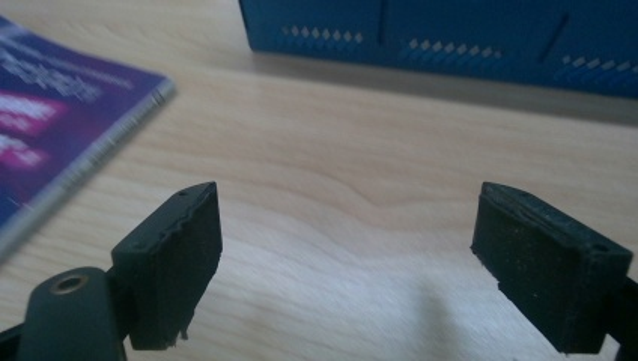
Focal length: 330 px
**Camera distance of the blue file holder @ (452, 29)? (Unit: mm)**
Approx. 168 millimetres

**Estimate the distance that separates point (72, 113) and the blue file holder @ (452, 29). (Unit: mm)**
Approx. 206 millimetres

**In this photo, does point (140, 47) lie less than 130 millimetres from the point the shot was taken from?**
No

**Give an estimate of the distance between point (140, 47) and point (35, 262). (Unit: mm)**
Approx. 155 millimetres

